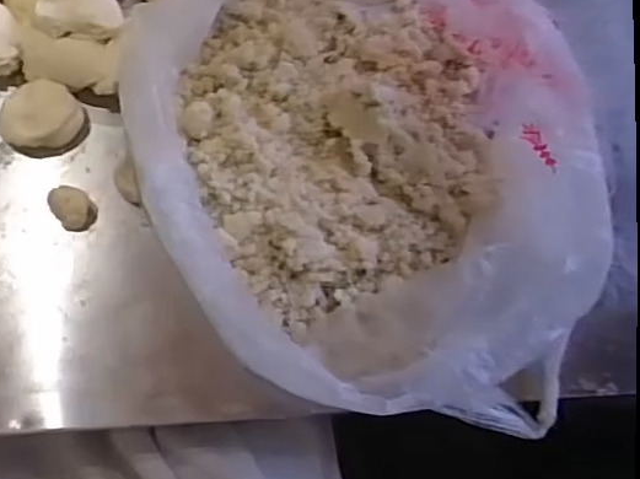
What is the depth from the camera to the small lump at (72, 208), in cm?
49.3
